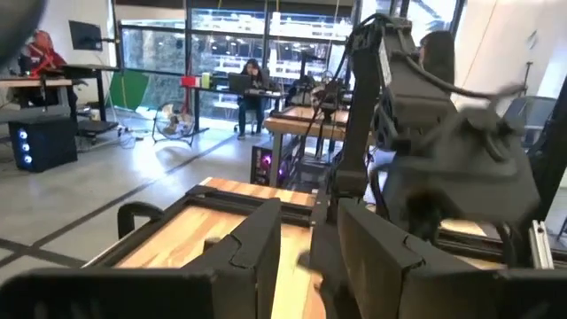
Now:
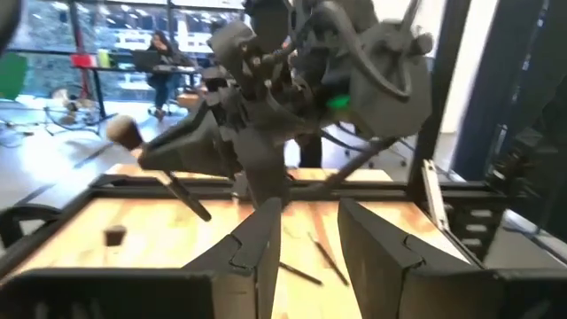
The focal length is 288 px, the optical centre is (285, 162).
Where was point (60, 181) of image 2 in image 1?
[155, 182]
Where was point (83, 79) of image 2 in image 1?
[186, 96]
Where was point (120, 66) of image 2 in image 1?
[217, 87]
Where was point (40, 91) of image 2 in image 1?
[152, 104]
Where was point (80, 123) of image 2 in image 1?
[178, 134]
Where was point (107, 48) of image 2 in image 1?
[208, 71]
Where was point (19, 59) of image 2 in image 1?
[143, 78]
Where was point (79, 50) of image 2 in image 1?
[187, 72]
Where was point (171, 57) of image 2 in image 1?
[261, 81]
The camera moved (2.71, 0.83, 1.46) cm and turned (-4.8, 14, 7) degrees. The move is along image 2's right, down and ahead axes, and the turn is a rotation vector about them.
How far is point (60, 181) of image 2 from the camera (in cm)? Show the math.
Same point in image 1: (155, 182)
Lens distortion: small
Without the rotation = (155, 182) rotated by (4.8, -14, -7) degrees = (61, 182)
Parallax in x = 61 - 60 = 1 px, too small to triangulate
Depth ≈ 237.6 cm
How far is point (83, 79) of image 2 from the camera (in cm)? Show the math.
Same point in image 1: (186, 96)
Lens distortion: small
Without the rotation = (186, 96) rotated by (4.8, -14, -7) degrees = (84, 79)
Parallax in x = 84 - 83 = 1 px, too small to triangulate
Depth ≈ 365.4 cm
